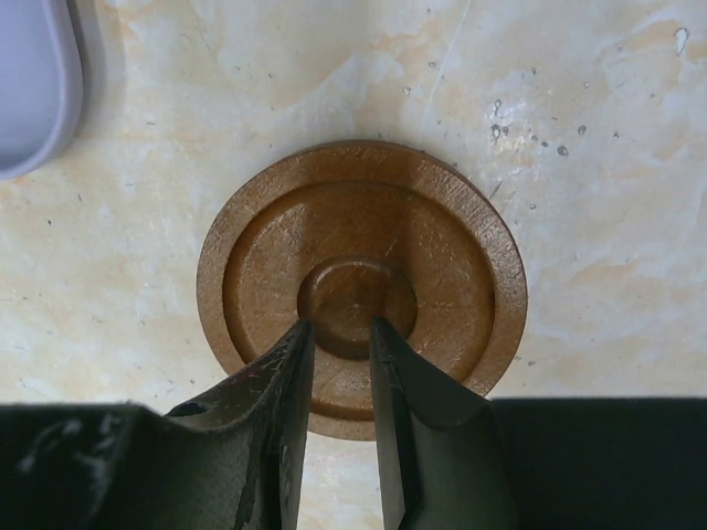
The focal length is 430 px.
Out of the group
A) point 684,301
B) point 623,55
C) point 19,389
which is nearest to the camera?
point 623,55

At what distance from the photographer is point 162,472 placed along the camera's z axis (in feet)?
0.122

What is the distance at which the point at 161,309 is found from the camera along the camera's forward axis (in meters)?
0.163

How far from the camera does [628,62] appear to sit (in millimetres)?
119

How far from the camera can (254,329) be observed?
156 millimetres

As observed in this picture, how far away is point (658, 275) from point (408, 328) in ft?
0.276

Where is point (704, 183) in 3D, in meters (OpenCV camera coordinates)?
(0.106, -0.026, 0.129)

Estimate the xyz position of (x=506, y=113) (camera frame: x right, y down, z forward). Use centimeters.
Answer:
(4.5, -4.6, 12.6)

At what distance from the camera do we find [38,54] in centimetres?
12.9

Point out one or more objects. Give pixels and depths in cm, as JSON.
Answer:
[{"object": "round brown wooden coaster", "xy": [362, 221], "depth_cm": 13.9}, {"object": "marbled beige tabletop", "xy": [619, 166], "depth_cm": 12.9}]

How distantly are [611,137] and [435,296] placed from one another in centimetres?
7.1

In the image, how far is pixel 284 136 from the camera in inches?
5.31

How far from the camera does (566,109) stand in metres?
0.125

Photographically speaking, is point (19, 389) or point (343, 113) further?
point (19, 389)

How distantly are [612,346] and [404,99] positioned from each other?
111mm

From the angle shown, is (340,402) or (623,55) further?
(340,402)

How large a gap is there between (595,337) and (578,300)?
1.6 cm

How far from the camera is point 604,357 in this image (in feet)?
0.504
